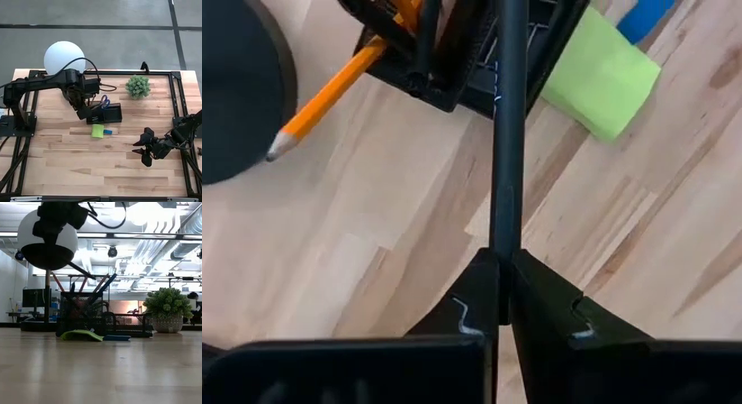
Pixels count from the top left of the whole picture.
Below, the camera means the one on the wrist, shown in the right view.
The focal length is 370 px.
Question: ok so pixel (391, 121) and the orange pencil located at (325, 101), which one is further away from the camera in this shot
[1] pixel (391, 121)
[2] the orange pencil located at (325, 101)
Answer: 1

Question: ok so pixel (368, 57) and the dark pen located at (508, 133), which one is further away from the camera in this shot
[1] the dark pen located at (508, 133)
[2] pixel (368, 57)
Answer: 2

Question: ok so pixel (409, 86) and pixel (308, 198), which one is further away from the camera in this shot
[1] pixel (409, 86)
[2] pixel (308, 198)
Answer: 2

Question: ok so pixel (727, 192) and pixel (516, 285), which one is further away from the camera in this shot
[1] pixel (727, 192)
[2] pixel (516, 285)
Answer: 1

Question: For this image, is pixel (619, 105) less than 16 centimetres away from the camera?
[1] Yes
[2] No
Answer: 2

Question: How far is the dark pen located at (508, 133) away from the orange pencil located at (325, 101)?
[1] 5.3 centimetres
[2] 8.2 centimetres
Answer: 2

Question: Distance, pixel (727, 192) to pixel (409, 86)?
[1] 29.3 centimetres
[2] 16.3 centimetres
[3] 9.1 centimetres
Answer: 1

